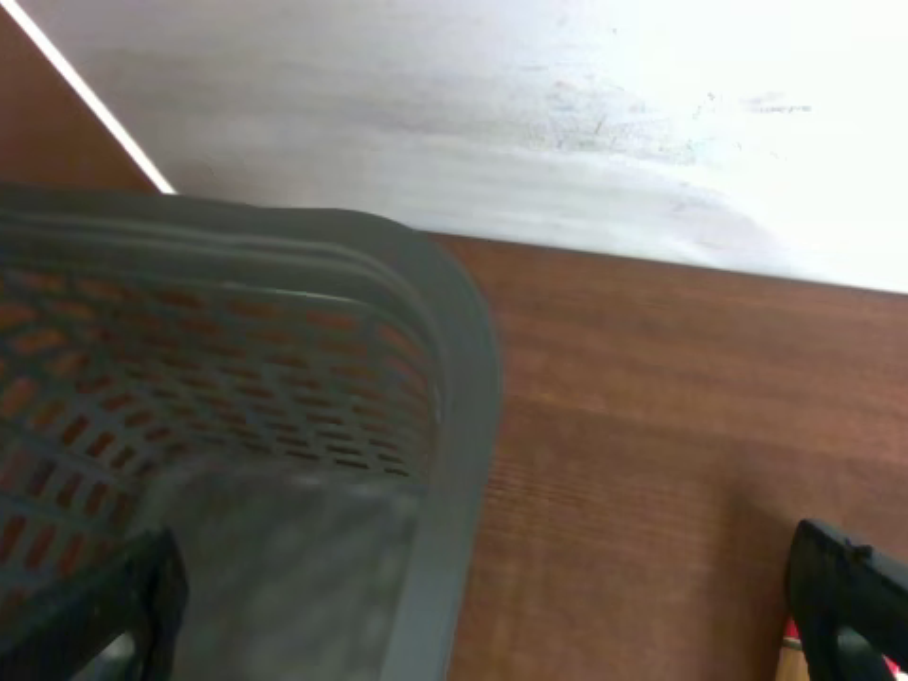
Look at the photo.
The lateral move that lines the hand up with the grey basket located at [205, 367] is 151 millimetres to the left.
Counting only the direction the gripper points, the grey basket is ahead of the jaw tips by 215 millimetres.
